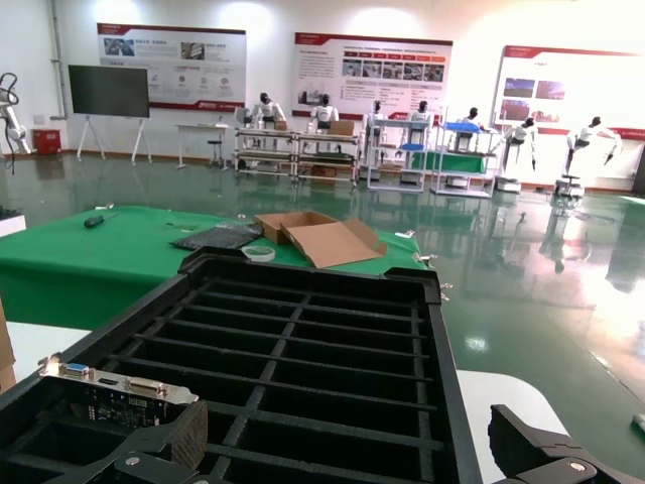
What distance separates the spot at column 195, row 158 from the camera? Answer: roughly 7600 millimeters
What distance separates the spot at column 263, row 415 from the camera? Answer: roughly 307 millimeters
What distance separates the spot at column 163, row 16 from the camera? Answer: roughly 7134 millimeters
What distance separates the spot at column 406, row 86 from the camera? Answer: roughly 7275 millimeters
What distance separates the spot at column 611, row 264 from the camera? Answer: roughly 4367 millimeters
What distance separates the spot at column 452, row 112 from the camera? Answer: roughly 7297 millimeters
